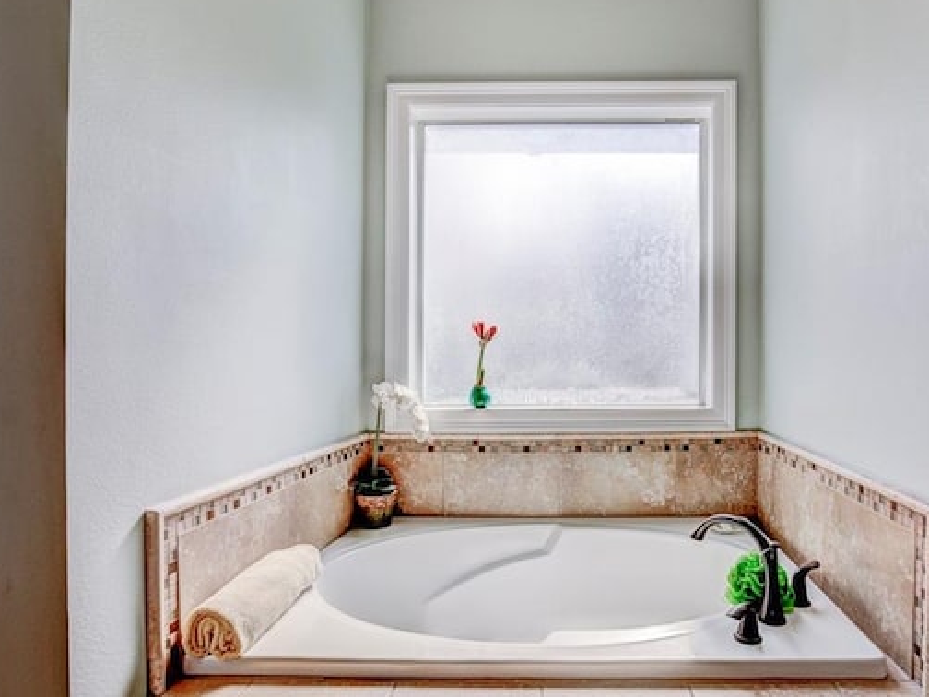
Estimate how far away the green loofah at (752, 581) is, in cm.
166.7
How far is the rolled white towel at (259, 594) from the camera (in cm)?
146.4
